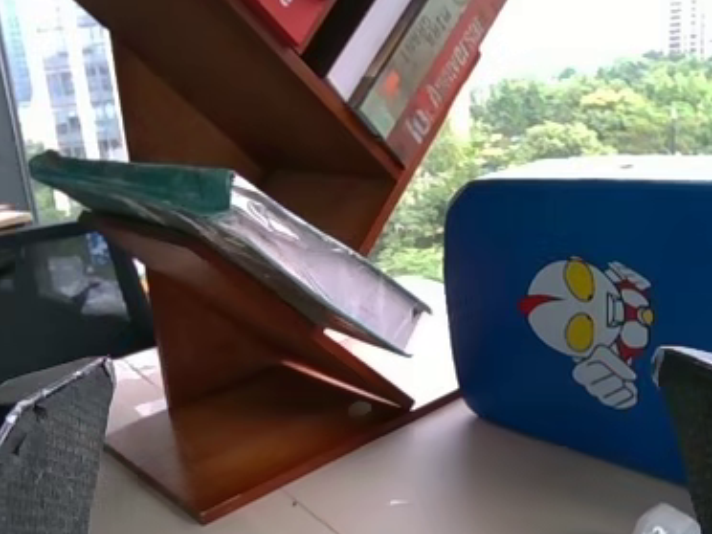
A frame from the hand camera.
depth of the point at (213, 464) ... 49.7 cm
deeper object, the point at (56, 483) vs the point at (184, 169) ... the point at (184, 169)
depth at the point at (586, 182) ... 43.3 cm
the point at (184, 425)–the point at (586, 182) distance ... 32.9 cm
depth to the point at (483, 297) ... 50.2 cm
